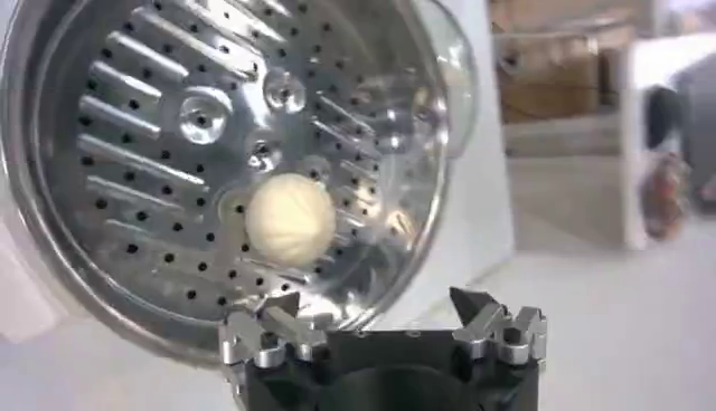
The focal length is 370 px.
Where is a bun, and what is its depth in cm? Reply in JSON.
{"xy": [289, 219], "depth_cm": 27.1}
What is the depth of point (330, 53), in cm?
32.6
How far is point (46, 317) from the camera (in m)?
0.189
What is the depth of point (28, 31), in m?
0.162
